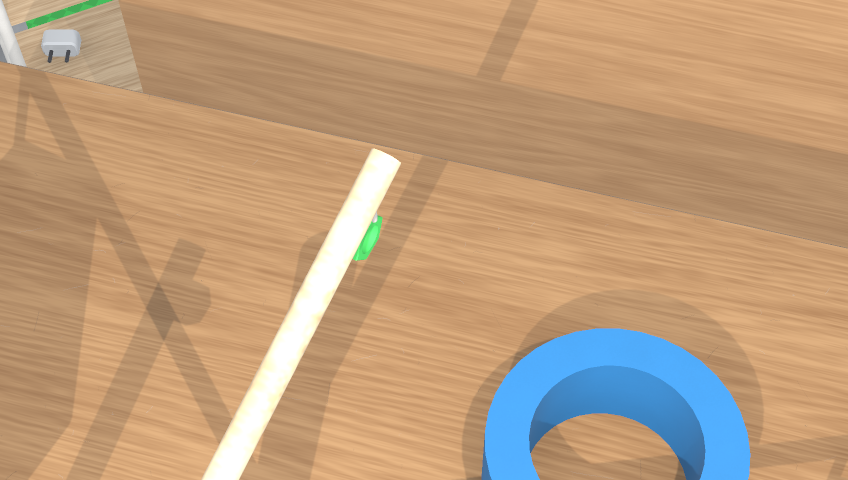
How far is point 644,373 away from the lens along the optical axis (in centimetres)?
62.0

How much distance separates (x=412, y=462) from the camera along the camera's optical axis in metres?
0.65

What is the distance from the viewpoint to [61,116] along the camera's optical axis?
761mm

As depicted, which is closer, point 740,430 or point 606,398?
point 740,430

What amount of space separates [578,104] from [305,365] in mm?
395

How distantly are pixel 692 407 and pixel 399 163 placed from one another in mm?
292

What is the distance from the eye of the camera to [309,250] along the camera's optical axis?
71.3 cm

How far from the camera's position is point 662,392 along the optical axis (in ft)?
2.05

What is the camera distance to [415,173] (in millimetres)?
739

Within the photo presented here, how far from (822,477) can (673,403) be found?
0.08m

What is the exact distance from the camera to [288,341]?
0.35 meters

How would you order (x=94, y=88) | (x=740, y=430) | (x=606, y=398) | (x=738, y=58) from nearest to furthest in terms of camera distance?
(x=740, y=430) < (x=606, y=398) < (x=94, y=88) < (x=738, y=58)

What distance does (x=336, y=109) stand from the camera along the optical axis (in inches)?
42.50

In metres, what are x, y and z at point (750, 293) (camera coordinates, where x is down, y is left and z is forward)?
(0.027, -0.164, 0.697)

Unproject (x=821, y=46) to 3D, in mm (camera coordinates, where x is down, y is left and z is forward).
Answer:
(-123, -253, 884)

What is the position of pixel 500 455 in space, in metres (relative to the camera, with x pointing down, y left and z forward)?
(0.093, -0.033, 0.597)

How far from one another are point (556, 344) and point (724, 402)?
0.256ft

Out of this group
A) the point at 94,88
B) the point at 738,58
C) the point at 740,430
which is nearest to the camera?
the point at 740,430

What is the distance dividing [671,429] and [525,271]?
0.12m

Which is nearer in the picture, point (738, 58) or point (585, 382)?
point (585, 382)

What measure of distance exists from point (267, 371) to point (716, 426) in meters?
0.30

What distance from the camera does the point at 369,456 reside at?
2.130 ft
